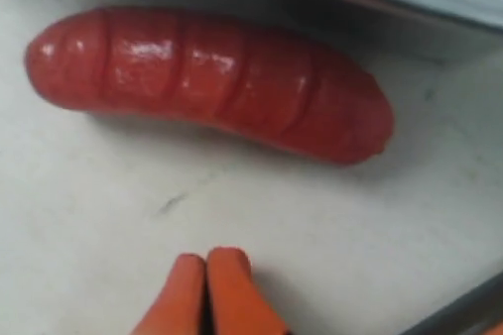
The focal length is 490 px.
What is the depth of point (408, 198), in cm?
13.0
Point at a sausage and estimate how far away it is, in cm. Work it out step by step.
Position in the image: (266, 84)
Edge pixels: (33, 39), (392, 112)
Span in the image = sqrt((392 - 33)**2 + (112 - 39)**2) = 366 px
Physical span ~ 9.0 cm
Distance = focal length * physical span / span in the image = 490 * 9.0 / 366 = 12.0 cm
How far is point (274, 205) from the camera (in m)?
0.136
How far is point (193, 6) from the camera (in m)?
0.142
